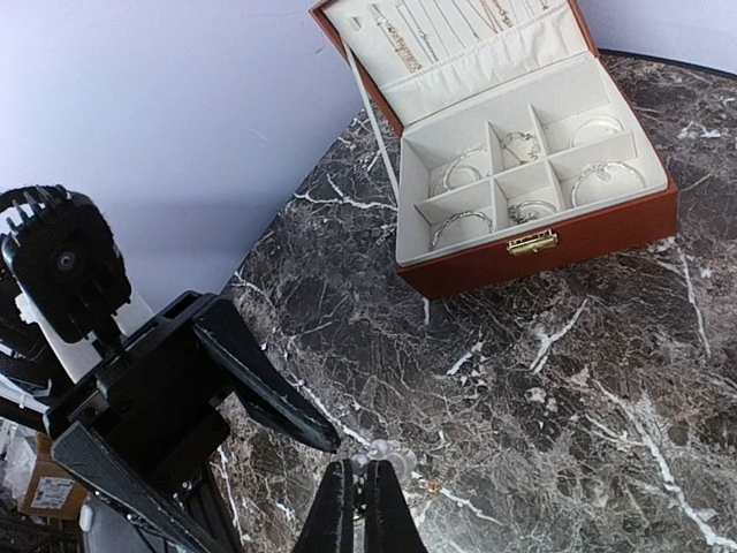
> Taking point (270,530) as the closer one, how much farther is point (328,277)? Report lengths in meters. Just the number.
0.128
> I want to know how far point (177,242) is from the camera. Report lengths in meters. Just the number.
0.614
> How far back from the lens is point (80,330)? Report lengths in meters. Just the number.
0.118
> Depth of point (199,308) from the viewer? Report lengths in meters. Just the number.
0.170
